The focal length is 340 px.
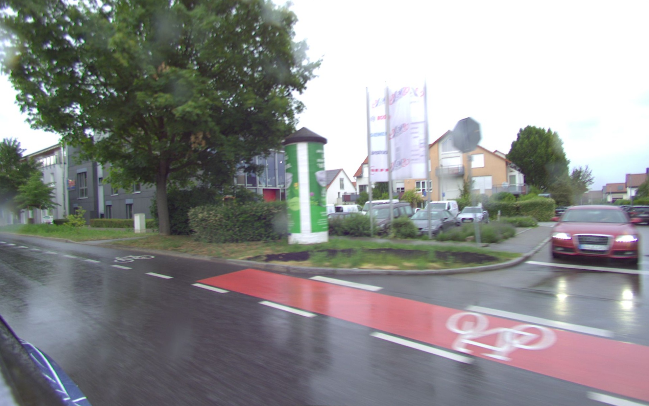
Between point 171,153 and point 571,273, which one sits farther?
point 171,153

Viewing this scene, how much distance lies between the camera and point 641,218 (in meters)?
9.05

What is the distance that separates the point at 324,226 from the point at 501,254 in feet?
15.2

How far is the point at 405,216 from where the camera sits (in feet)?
46.9

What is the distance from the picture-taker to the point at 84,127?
454 inches

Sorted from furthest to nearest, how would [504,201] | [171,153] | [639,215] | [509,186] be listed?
[509,186], [504,201], [171,153], [639,215]

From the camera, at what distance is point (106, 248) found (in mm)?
12561

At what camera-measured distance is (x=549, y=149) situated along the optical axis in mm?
48997

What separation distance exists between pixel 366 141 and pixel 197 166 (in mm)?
8077

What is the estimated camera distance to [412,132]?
13878 millimetres

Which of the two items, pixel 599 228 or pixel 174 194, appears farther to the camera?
pixel 174 194

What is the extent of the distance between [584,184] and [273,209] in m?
63.5

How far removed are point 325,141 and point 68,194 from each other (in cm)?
4124

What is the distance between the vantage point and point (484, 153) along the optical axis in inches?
1641

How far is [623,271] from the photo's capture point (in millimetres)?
7660

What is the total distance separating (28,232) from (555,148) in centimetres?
6081

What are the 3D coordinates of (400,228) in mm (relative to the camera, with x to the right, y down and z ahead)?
(3400, 1089, 14109)

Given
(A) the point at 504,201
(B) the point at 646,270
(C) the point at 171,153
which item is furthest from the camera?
(A) the point at 504,201

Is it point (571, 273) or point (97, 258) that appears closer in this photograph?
point (571, 273)

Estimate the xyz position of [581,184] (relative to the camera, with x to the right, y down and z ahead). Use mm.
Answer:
(42899, -2704, 55287)

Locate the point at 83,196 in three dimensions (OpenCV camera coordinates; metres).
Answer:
(-24.32, -0.54, 34.84)

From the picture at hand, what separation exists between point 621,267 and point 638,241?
3.48 feet

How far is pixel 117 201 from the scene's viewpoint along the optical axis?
3037 centimetres
